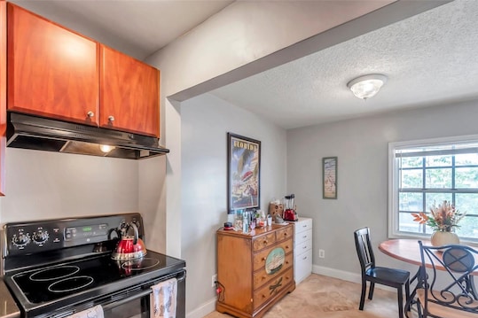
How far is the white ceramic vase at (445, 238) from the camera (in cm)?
231.8
